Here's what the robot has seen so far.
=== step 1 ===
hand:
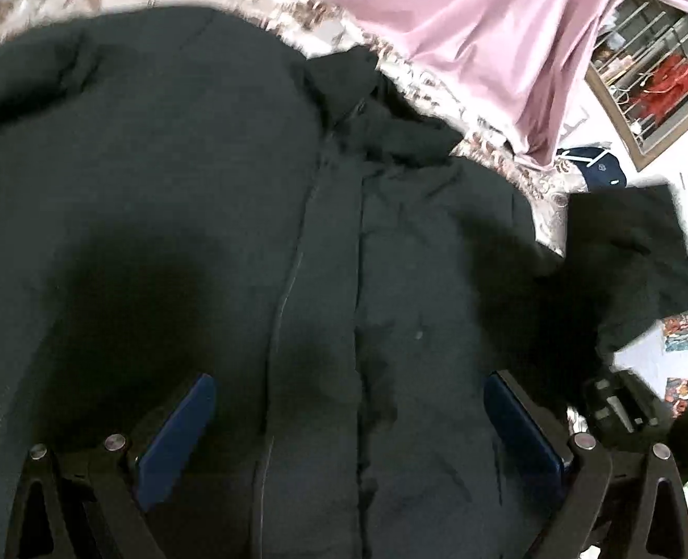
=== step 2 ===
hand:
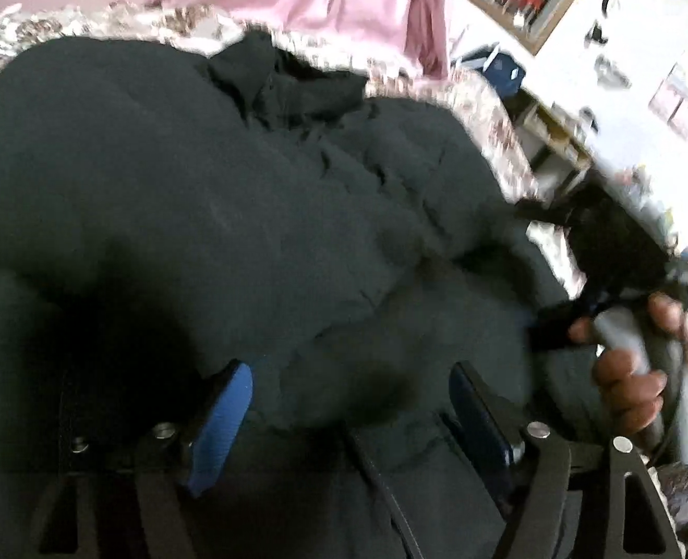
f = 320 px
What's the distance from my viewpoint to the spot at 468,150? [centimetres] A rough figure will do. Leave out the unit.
36
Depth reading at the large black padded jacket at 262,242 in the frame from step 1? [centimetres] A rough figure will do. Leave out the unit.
17
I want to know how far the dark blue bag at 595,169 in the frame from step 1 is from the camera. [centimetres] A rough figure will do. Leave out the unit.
99
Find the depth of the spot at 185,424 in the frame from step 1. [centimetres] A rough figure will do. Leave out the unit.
8
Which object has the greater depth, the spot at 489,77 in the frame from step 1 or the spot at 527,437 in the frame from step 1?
spot at 489,77 in the frame from step 1
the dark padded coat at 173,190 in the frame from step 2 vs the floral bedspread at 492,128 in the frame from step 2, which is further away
floral bedspread
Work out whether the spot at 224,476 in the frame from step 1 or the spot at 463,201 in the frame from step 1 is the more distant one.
spot at 463,201 in the frame from step 1
